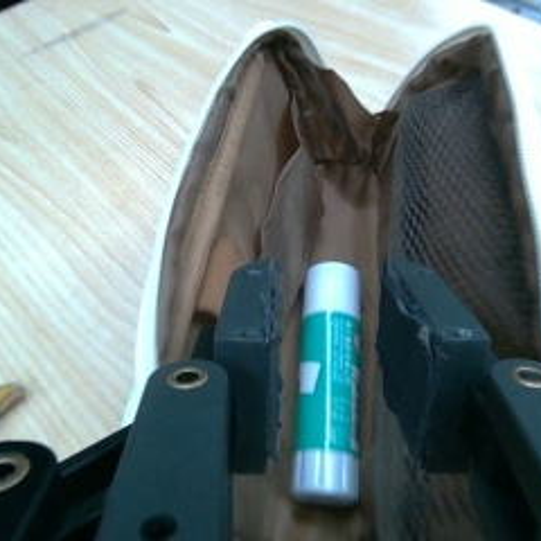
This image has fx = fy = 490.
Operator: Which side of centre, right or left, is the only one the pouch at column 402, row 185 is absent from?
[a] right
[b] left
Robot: b
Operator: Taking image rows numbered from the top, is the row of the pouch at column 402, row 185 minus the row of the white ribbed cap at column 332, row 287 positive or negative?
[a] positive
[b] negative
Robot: b
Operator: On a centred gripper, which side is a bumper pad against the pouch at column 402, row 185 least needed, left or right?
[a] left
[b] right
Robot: a
